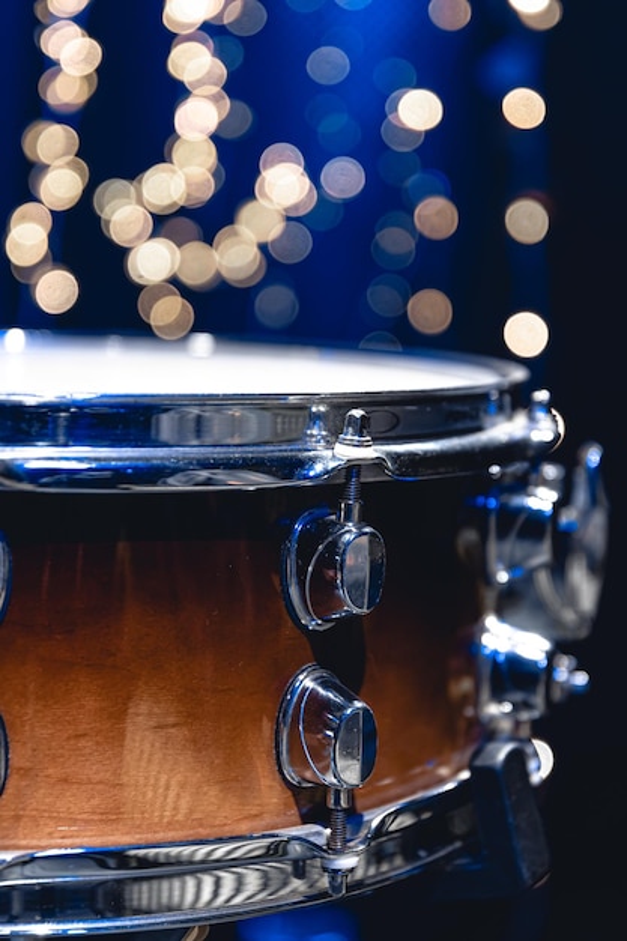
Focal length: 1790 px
the drum hardware at pixel [328, 752] length estimate - 7.0 cm
the drum hardware at pixel [328, 752] breadth - 3.0 cm
distance from camera to the drum hardware at pixel [328, 752] - 53.7 cm
